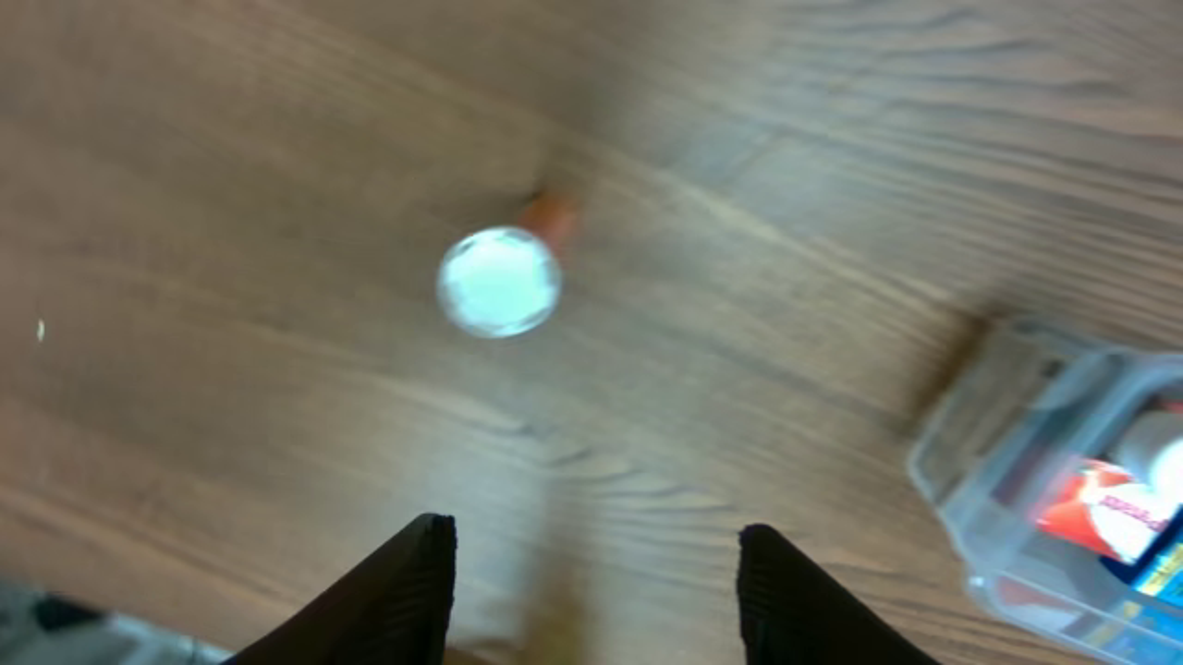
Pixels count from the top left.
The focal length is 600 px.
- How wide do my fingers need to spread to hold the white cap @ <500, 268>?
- 1.5 inches.
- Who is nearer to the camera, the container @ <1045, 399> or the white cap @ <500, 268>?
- The white cap.
